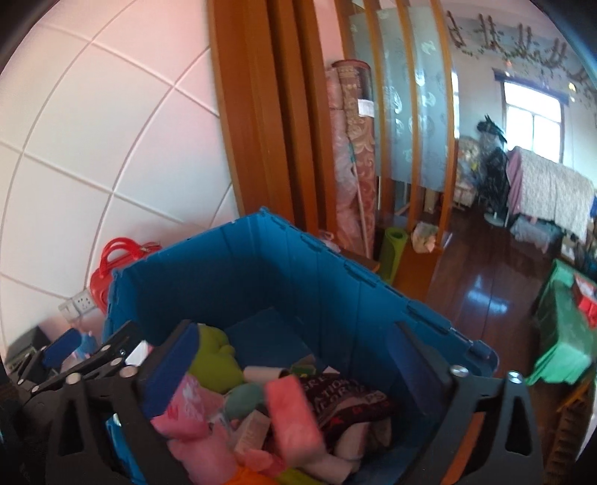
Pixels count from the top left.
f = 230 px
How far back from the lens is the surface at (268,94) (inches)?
26.6 inches
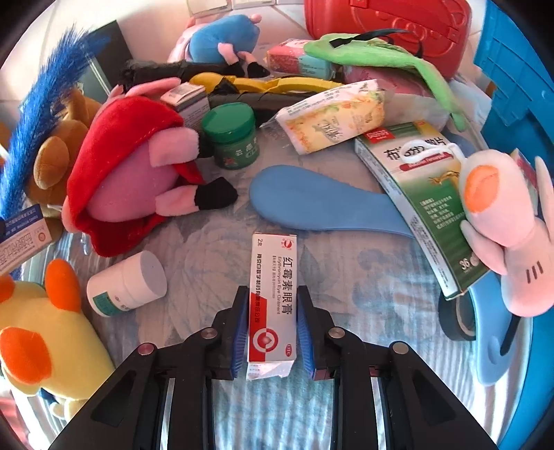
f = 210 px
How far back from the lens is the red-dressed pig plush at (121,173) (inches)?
3.9 inches
